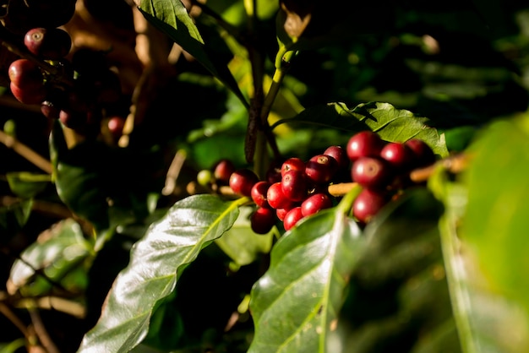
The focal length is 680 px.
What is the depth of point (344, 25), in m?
0.295
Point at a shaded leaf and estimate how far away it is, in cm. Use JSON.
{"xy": [373, 121], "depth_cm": 32.5}
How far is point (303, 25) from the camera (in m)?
0.304
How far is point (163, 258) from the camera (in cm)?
32.9
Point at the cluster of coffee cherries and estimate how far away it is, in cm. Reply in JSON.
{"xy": [324, 171], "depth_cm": 30.6}
